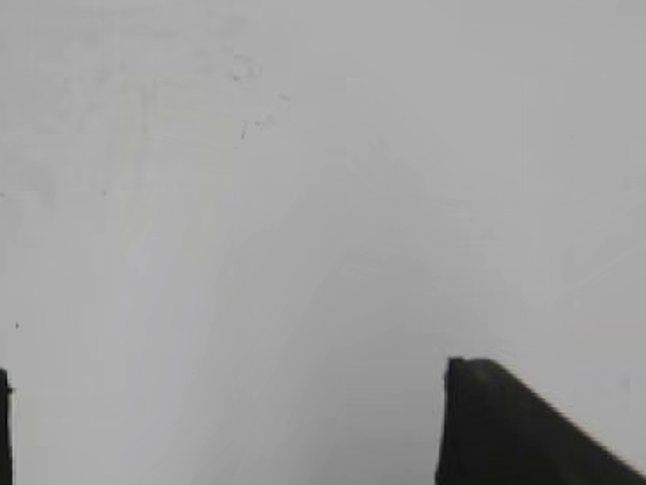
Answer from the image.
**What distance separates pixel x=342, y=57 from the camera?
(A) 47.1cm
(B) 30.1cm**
(A) 47.1cm

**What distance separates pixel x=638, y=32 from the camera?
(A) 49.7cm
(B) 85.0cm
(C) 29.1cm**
(A) 49.7cm

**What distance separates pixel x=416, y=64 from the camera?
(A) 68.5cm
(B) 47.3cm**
(B) 47.3cm

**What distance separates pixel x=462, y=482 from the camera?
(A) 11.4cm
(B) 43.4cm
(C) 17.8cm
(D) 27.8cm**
(A) 11.4cm

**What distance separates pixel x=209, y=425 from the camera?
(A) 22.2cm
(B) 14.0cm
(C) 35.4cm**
(C) 35.4cm

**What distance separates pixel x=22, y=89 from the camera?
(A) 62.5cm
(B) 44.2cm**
(B) 44.2cm

